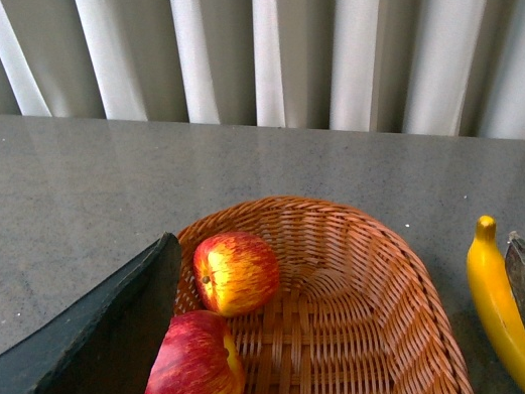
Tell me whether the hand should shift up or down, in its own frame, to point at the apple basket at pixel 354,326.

down

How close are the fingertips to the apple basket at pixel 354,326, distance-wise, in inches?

10.5 in

